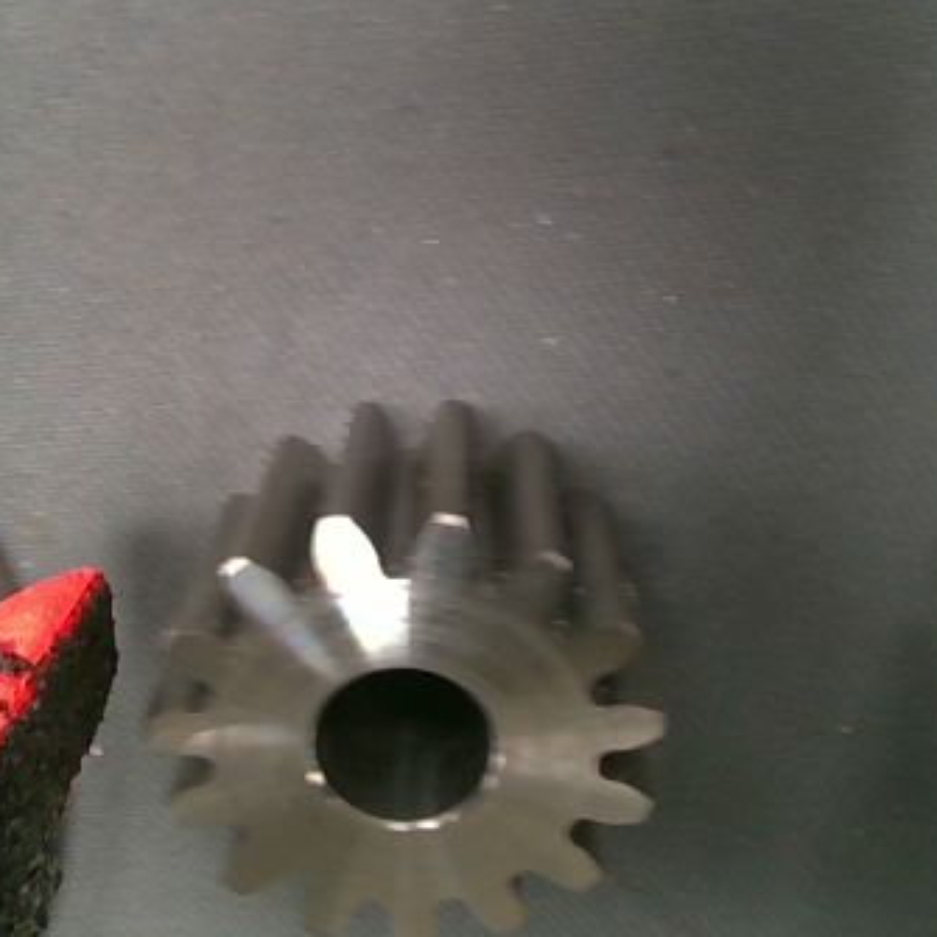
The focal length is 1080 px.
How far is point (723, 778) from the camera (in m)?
0.116
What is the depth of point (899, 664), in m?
0.112
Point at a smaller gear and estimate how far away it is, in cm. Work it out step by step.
Pixel: (406, 703)
Edge pixels: (154, 742), (631, 618)
Size in pixels = √((631 - 154)² + (742 - 618)²) = 493 px
Real size ≈ 3.9 cm
Distance = focal length × real size / size in pixels = 1080 × 3.9 / 493 = 8.5 cm
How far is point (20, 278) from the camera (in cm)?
10.3
